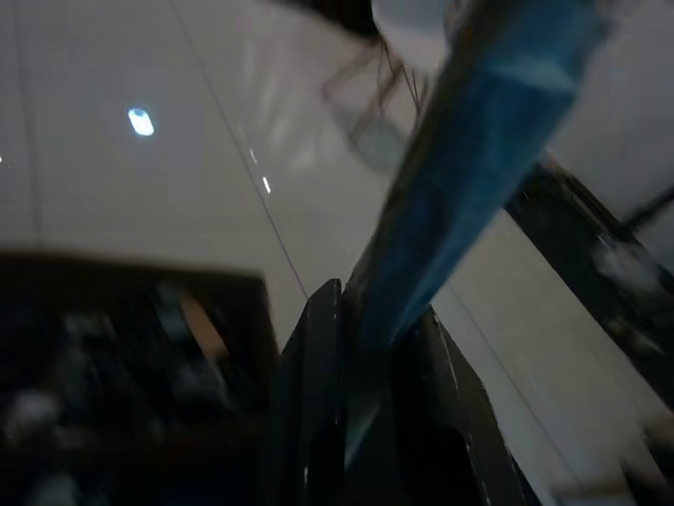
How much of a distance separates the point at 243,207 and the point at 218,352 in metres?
0.446

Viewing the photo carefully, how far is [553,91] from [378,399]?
0.061 meters

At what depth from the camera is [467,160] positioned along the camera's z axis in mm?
61

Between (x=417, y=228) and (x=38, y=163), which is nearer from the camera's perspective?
(x=417, y=228)

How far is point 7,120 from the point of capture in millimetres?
890

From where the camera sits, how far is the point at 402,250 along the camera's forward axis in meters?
0.062

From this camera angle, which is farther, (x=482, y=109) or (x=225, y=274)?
(x=225, y=274)

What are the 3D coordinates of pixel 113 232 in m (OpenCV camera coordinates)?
(-0.449, -0.039, 0.848)

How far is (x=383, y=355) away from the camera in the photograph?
0.253 feet

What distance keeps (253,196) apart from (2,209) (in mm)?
510

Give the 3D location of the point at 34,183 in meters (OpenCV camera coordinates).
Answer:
(-0.604, -0.135, 0.842)

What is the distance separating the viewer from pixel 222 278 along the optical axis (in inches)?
29.68

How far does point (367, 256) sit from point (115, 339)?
0.672m

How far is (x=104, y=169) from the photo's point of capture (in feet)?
3.024

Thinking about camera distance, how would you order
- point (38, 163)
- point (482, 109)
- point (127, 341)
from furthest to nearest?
1. point (38, 163)
2. point (127, 341)
3. point (482, 109)

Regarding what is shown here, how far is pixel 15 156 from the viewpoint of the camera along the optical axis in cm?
85.7

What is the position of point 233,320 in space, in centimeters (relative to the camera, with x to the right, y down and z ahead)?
(-18.9, 12.5, 77.1)

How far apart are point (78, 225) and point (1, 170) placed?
0.607 feet

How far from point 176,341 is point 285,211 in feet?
1.694

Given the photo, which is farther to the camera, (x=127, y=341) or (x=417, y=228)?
(x=127, y=341)

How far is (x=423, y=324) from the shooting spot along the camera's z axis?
0.249 ft

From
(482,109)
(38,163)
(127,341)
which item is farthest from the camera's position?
(38,163)

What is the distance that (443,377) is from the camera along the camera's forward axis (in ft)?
0.229
